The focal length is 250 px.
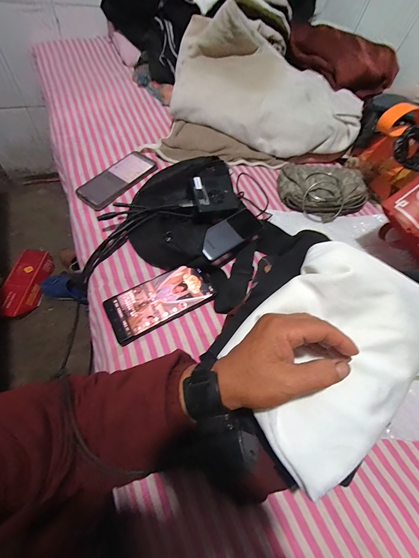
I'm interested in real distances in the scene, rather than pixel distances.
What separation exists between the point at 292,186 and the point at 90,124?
1.634 feet

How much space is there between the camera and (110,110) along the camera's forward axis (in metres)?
0.639

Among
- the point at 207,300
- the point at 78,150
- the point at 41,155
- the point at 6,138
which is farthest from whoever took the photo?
the point at 41,155

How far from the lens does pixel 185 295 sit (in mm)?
391

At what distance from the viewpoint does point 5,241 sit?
105.8 cm

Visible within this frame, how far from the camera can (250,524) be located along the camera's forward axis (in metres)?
0.273

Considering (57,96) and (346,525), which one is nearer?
(346,525)

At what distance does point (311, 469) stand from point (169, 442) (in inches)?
5.18

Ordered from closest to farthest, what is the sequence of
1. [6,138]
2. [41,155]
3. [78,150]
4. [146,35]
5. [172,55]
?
[78,150], [172,55], [146,35], [6,138], [41,155]

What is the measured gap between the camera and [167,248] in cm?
42.2

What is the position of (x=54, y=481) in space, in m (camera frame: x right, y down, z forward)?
(-0.143, 0.188, 0.231)

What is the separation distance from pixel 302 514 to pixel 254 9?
37.49 inches

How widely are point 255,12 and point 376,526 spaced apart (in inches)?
38.21

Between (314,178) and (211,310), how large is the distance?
0.375m

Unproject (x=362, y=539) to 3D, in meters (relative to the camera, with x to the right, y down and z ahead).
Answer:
(0.167, 0.284, 0.273)

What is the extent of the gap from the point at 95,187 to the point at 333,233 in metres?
0.495

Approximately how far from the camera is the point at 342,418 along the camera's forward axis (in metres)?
0.238

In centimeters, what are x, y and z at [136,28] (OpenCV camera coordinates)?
(-20.7, -71.3, 71.0)

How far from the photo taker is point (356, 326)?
0.271 meters

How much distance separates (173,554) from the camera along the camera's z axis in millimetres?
268

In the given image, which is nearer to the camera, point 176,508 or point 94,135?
point 176,508

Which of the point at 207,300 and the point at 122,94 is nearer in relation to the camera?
the point at 207,300

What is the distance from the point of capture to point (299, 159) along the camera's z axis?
60.9 cm
